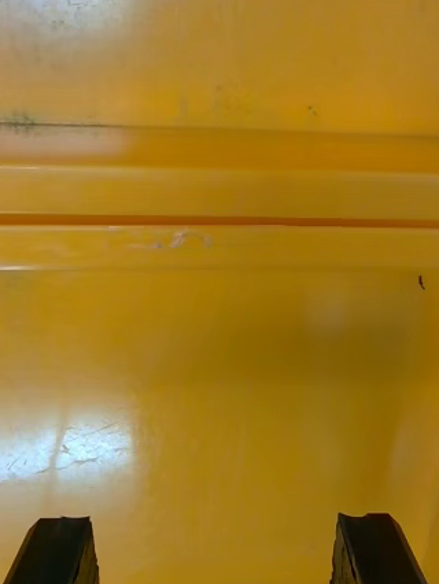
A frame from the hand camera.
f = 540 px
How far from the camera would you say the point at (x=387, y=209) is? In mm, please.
around 170 mm
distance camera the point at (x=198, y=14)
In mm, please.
around 200 mm
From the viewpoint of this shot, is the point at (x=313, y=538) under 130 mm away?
no
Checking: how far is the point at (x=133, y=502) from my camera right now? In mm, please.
around 285 mm
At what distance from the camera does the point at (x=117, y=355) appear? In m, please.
around 0.251 m
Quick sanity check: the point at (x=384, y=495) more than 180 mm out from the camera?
yes
